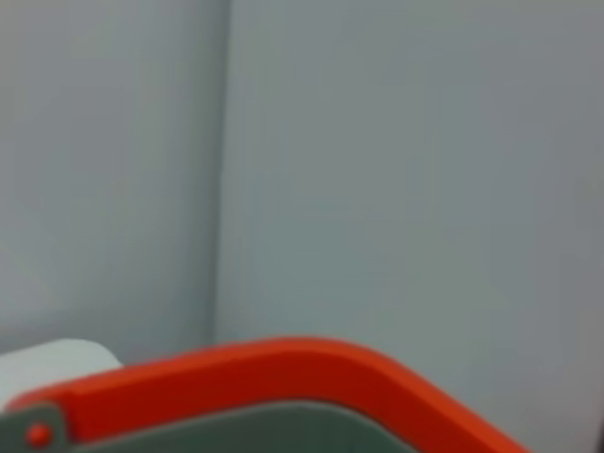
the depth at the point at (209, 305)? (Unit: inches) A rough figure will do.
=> 31 inches.
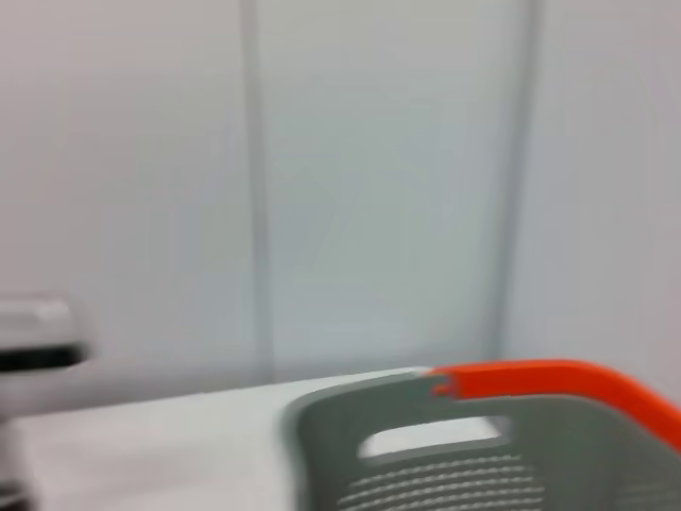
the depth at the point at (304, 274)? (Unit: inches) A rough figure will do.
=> 29 inches.
